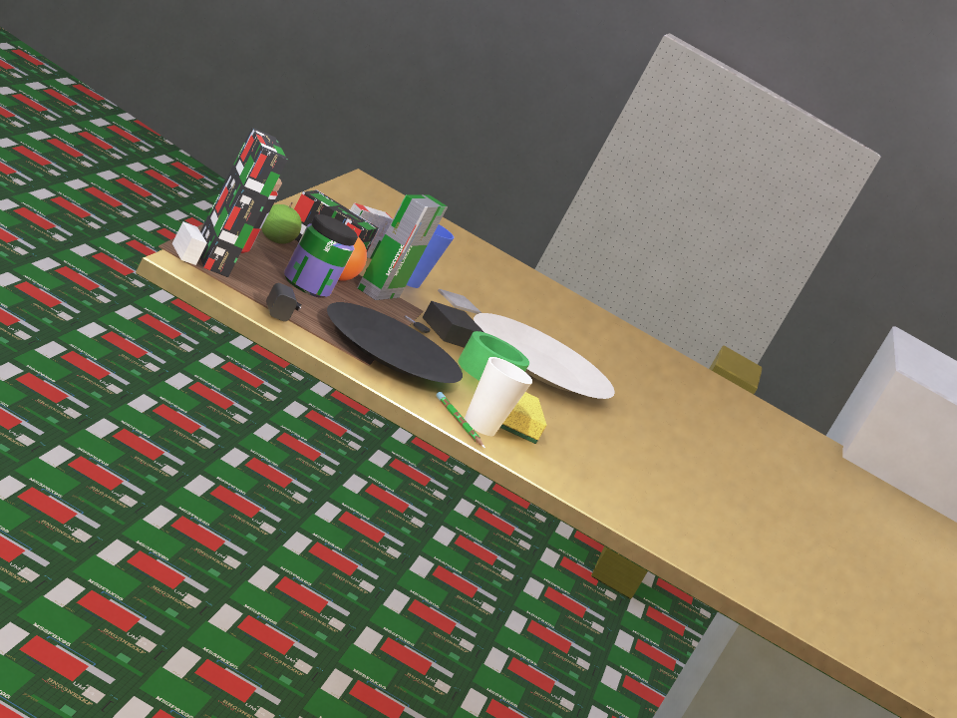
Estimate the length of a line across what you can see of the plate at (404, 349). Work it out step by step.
Real size ≈ 21.7 cm
Opposite edges: (327, 311), (460, 377)
Size in pixels = √((460 - 327)² + (377 - 311)²) = 148 px
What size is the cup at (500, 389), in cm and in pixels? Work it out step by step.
Real size ≈ 11.1 cm
Opposite edges: (479, 432), (513, 365)
Size in pixels = √((513 - 479)² + (432 - 365)²) = 75 px
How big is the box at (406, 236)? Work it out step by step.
Real size ≈ 18.5 cm
Opposite edges: (374, 299), (429, 195)
Size in pixels = √((429 - 374)² + (299 - 195)²) = 118 px
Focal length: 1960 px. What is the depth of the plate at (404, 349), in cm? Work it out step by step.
Distance from the camera = focal length · real size / size in pixels = 1960 · 21.7 / 148 = 287.4 cm
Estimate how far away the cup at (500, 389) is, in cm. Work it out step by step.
Distance from the camera = focal length · real size / size in pixels = 1960 · 11.1 / 75 = 290.1 cm
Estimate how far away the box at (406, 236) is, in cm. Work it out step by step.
Distance from the camera = focal length · real size / size in pixels = 1960 · 18.5 / 118 = 307.3 cm
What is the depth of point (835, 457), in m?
3.667
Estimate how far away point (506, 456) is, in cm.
271.7
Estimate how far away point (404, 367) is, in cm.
282.6
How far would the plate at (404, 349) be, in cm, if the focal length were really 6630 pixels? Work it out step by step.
Distance from the camera = focal length · real size / size in pixels = 6630 · 21.7 / 148 = 972.1 cm
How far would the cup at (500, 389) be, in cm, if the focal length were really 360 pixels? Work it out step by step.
Distance from the camera = focal length · real size / size in pixels = 360 · 11.1 / 75 = 53.3 cm
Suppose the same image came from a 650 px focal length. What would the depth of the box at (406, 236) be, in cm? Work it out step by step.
Distance from the camera = focal length · real size / size in pixels = 650 · 18.5 / 118 = 101.9 cm
